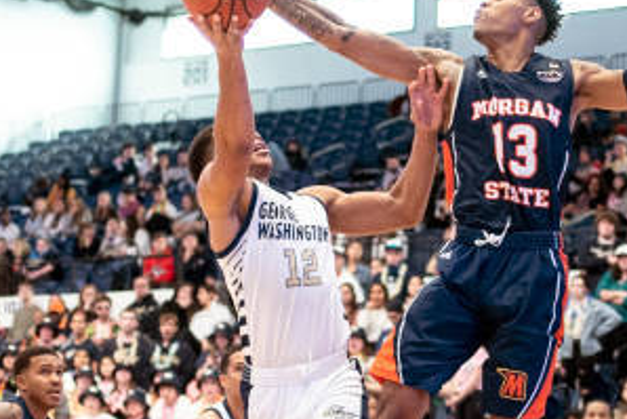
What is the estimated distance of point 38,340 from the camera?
18319 mm

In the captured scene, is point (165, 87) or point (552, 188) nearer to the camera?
point (552, 188)

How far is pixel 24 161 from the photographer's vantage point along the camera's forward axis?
29.6 metres

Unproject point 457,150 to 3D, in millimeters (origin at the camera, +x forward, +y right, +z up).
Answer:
(6071, 552, 226)

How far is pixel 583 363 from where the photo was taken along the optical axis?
14578 millimetres

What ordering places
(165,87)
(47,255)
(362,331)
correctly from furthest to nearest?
1. (165,87)
2. (47,255)
3. (362,331)

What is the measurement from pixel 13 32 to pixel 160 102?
3134mm

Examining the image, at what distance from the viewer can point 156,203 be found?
2243cm

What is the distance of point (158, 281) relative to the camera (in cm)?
2040

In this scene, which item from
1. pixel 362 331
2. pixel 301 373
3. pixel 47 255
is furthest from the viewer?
pixel 47 255

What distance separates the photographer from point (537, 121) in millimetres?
6007

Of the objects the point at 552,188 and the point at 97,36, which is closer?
the point at 552,188

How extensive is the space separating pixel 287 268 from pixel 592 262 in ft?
37.4

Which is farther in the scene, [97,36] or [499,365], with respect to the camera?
[97,36]

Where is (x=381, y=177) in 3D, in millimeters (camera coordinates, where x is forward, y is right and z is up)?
(23133, 997, 460)

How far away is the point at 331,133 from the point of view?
2625 cm

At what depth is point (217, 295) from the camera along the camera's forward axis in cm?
1794

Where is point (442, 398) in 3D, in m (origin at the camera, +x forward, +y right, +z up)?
(13.70, 1.12, -1.64)

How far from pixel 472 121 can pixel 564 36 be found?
816 inches

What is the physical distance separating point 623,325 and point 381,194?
9094 mm

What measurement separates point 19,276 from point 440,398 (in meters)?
10.1

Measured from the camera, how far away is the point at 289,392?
574cm

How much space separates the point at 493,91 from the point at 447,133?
0.24 meters
